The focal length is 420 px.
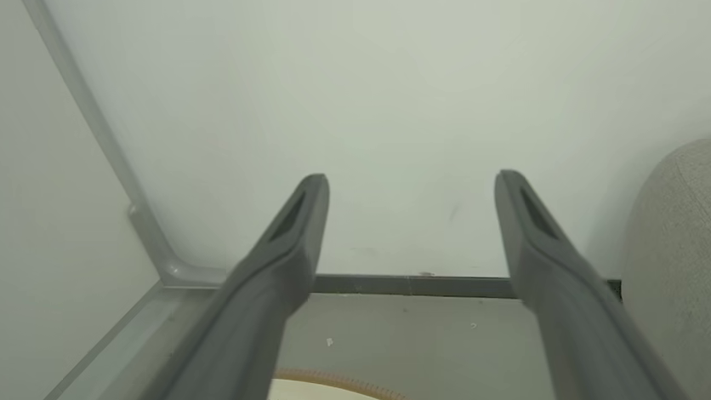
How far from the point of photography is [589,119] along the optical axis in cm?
47.8

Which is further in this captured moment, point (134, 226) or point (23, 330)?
point (134, 226)

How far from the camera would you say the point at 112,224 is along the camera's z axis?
0.758 metres

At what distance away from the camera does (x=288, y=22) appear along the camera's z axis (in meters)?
0.530

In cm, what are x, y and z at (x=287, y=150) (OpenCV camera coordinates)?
(-10.2, -7.6, 65.1)

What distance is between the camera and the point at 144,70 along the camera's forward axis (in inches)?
25.45

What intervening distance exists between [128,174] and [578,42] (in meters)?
0.746

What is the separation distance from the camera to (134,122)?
2.345 feet

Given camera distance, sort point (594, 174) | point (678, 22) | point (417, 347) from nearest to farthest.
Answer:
point (678, 22)
point (594, 174)
point (417, 347)

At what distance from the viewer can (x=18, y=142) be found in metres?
0.618

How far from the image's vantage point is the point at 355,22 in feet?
1.649

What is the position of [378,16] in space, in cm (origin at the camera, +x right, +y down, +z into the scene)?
(2.7, -22.0, 49.0)

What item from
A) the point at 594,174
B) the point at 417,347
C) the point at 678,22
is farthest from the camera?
the point at 417,347

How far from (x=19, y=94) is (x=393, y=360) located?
0.672 metres

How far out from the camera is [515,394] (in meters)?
0.561

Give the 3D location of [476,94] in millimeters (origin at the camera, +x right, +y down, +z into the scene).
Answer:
(151, -131, 506)

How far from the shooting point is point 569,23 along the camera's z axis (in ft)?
1.400

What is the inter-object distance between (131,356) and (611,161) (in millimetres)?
840

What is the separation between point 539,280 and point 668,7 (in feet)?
1.543

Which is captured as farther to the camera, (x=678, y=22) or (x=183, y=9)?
(x=183, y=9)

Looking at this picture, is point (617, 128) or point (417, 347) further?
point (417, 347)

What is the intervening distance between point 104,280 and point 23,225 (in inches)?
6.32

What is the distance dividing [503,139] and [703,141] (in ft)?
0.703
